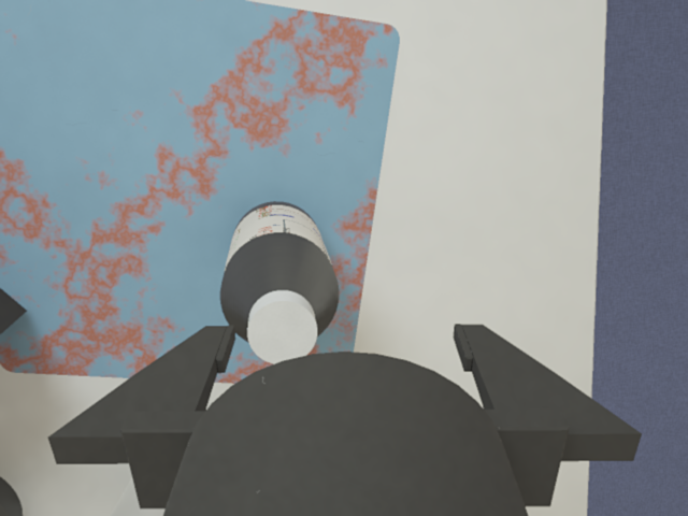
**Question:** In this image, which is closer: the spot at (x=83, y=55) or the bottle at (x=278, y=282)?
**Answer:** The bottle at (x=278, y=282) is nearer the lens.

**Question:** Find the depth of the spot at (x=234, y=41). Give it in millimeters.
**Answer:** It's roughly 334 mm from the lens.

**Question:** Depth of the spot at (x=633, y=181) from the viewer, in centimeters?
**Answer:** The camera is 138.7 cm from the spot at (x=633, y=181).

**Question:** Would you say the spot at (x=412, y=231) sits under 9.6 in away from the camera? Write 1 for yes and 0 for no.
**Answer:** 0

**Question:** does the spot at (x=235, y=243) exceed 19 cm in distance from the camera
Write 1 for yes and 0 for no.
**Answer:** 1

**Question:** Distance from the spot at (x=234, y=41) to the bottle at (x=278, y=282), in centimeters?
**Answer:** Roughly 17.3 cm.

